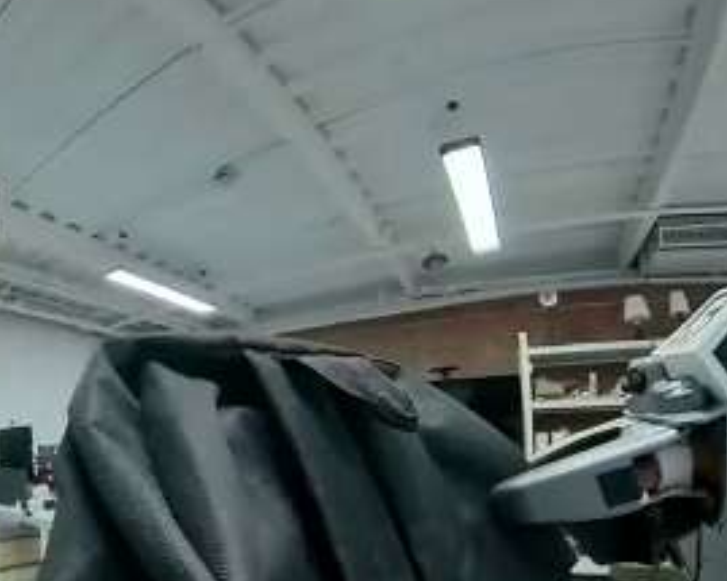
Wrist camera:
From this vantage point, how far off is the spot at pixel [274, 304]? around 496 cm
How much extra distance from the camera does the spot at pixel [377, 236] have compared with the spot at pixel [17, 117]? around 156 cm
Tell me which of the spot at pixel [501, 182] and the spot at pixel [149, 144] sits nearer to the lens. the spot at pixel [149, 144]
How far does the camera sit from the spot at pixel [609, 395]? around 315 cm
So how far is the spot at pixel [377, 236] from the spot at pixel [528, 279]? around 179 cm
How far is the spot at pixel [528, 279] from where the picture was taken? around 420 cm
